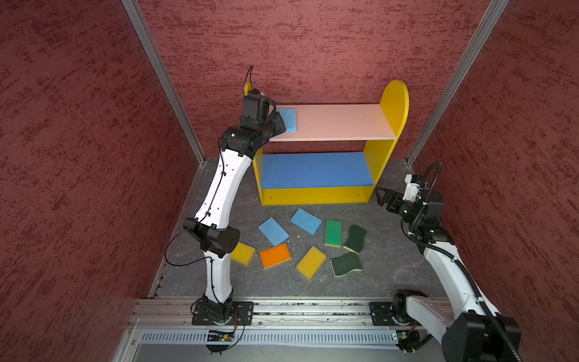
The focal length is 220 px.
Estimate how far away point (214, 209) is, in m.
0.490
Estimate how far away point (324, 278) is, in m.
0.840
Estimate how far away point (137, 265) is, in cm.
78.7
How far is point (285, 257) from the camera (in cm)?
87.4
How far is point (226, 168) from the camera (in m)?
0.504
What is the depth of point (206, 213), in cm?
49.0
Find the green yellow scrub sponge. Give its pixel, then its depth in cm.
(333, 232), 93.9 cm
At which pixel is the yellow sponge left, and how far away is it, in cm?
(243, 254), 87.7 cm
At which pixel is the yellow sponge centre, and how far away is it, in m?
(312, 262), 0.864 m
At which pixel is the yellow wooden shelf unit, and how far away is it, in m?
(321, 151), 1.236 m
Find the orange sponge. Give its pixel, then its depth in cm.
(275, 255), 87.7 cm
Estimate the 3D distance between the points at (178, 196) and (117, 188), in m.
0.377
